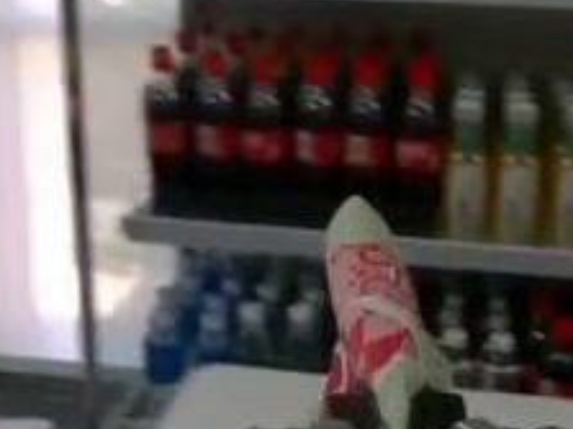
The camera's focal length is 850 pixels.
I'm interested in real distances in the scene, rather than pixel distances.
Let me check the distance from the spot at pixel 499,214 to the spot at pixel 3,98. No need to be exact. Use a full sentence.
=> A string stretched from the spot at pixel 499,214 to the spot at pixel 3,98 would measure 1.2 m.
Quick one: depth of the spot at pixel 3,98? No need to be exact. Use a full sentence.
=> Judging by eye, the spot at pixel 3,98 is 1.9 m from the camera.
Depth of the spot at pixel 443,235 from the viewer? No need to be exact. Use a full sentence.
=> The spot at pixel 443,235 is at a depth of 1.2 m.
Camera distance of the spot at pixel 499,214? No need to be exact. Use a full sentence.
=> The spot at pixel 499,214 has a depth from the camera of 1.1 m.
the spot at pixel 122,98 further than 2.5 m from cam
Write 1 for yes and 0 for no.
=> 0
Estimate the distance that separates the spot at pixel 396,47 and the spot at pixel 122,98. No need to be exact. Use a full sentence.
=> The distance separating the spot at pixel 396,47 and the spot at pixel 122,98 is roughly 0.6 m.
